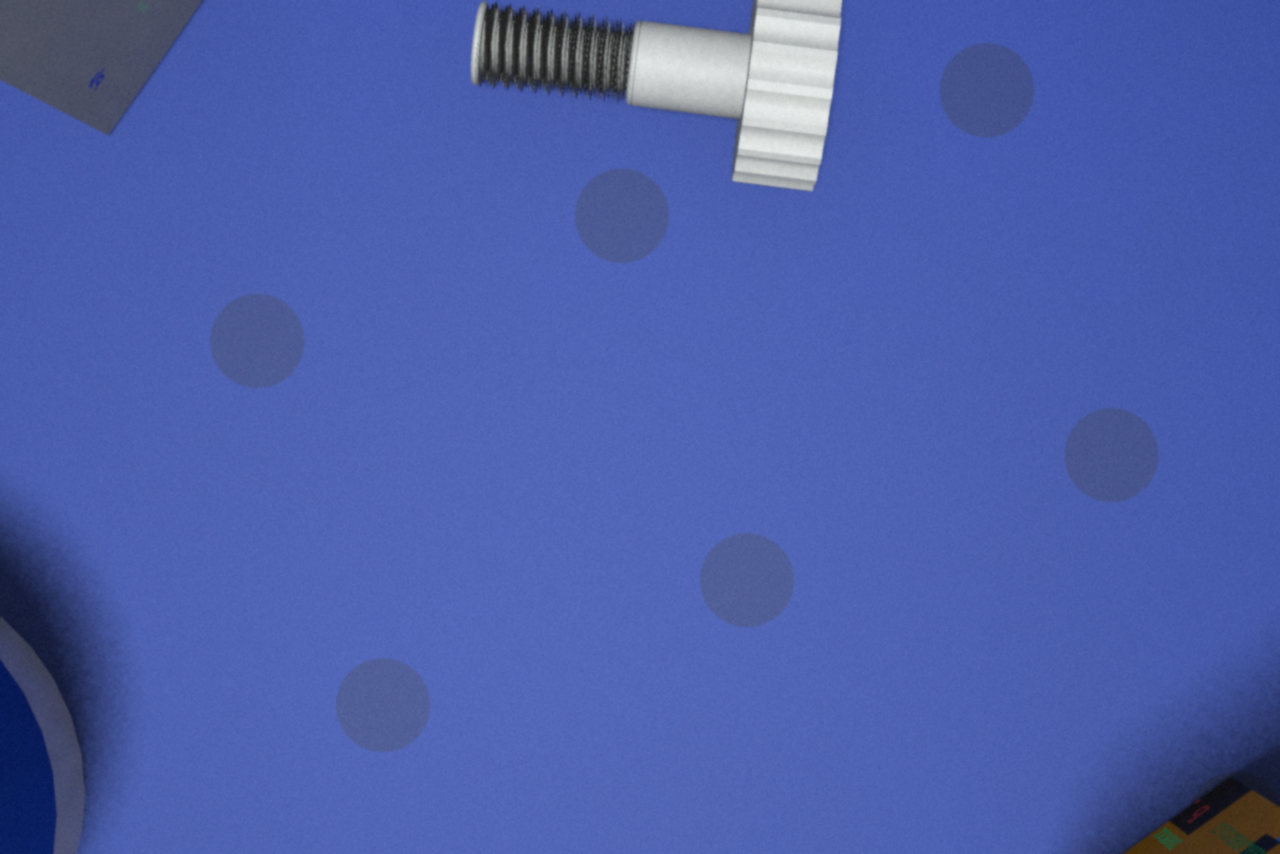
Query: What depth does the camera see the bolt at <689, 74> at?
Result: 28.4 cm.
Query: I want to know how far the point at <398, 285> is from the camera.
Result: 30.4 cm.
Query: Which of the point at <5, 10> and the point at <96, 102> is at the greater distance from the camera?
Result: The point at <96, 102>.
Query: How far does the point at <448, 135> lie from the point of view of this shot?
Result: 30.4 cm.
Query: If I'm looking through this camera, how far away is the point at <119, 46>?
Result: 28.3 cm.
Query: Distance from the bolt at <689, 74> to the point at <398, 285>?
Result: 5.4 cm.
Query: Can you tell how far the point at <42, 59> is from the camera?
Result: 26.1 cm.
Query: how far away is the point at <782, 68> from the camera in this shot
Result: 27.6 cm.
